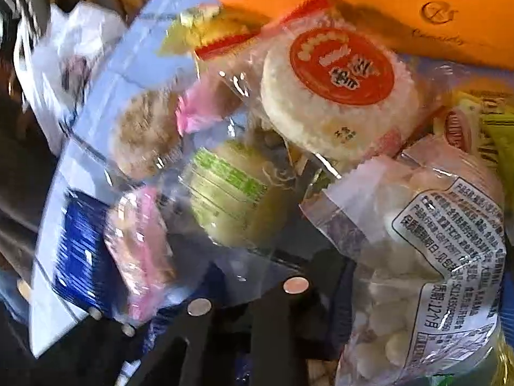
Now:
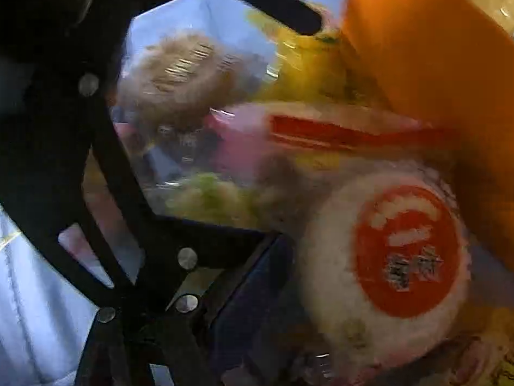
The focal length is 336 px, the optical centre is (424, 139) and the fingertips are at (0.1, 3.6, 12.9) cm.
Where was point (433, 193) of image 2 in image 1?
[332, 27]
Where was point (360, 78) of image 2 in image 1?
[255, 22]
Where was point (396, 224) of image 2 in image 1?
[318, 52]
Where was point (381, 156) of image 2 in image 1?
[282, 28]
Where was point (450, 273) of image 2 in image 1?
[385, 66]
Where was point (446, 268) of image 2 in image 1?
[379, 64]
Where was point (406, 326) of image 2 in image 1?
[378, 110]
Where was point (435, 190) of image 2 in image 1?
[333, 25]
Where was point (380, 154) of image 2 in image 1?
[284, 30]
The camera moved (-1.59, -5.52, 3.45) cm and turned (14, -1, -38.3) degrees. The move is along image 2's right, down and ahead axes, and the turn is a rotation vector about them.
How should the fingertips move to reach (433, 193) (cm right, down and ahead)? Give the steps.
Match in image 1: (332, 27)
Lens distortion: too large to triangulate
Depth by eye ≈ 13.3 cm
Right of the camera = (x - centre x) × depth / focal length = (433 - 424) × 13.3 / 336 = 0.4 cm
Down from the camera = (y - centre y) × depth / focal length = (193 - 139) × 13.3 / 336 = 2.1 cm
From the fingertips = (right, down, depth) - fingertips = (0.4, 2.1, 13.3) - (0.1, 3.6, 12.9) = (0.3, -1.5, 0.4) cm
If I closed now, would that point be between the fingertips? maybe
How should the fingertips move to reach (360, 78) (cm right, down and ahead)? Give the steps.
Match in image 1: (255, 22)
Lens distortion: too large to triangulate
Depth by eye ≈ 19.6 cm
Right of the camera = (x - centre x) × depth / focal length = (360 - 424) × 19.6 / 336 = -3.7 cm
Down from the camera = (y - centre y) × depth / focal length = (78 - 139) × 19.6 / 336 = -3.6 cm
From the fingertips = (right, down, depth) - fingertips = (-3.7, -3.6, 19.6) - (0.1, 3.6, 12.9) = (-3.8, -7.2, 6.7) cm
If I closed now, would that point be between the fingertips? no
